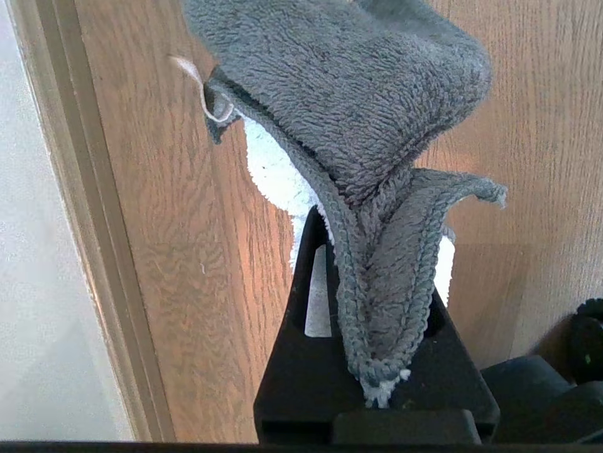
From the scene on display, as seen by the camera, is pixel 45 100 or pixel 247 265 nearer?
pixel 45 100

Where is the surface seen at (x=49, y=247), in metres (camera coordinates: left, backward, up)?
(0.242, -0.402, -0.021)

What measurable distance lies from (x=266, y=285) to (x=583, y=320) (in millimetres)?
399

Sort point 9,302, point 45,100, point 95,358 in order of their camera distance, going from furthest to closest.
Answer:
point 95,358, point 45,100, point 9,302

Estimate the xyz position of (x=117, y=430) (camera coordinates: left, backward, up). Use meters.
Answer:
(0.239, -0.534, -0.264)

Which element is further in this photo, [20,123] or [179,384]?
[179,384]

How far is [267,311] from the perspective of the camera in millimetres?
554

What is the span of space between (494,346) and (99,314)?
51.2 cm

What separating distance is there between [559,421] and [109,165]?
0.522 meters

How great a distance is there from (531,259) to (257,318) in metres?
0.362

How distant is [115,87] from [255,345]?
36.8cm

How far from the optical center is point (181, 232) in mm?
513

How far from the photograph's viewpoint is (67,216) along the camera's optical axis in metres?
0.426

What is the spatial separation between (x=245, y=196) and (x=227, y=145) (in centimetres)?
6.4

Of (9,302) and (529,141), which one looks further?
(529,141)

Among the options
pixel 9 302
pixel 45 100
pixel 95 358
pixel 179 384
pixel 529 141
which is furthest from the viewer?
pixel 179 384

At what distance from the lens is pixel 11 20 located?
0.354 metres

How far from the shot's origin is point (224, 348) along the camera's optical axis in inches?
23.03

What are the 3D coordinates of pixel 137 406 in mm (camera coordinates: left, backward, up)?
(223, -560, -245)

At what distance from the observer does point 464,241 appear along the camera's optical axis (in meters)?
0.498

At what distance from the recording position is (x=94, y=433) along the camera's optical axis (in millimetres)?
486

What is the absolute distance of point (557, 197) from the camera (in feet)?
1.533

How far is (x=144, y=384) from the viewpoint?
1.866 ft
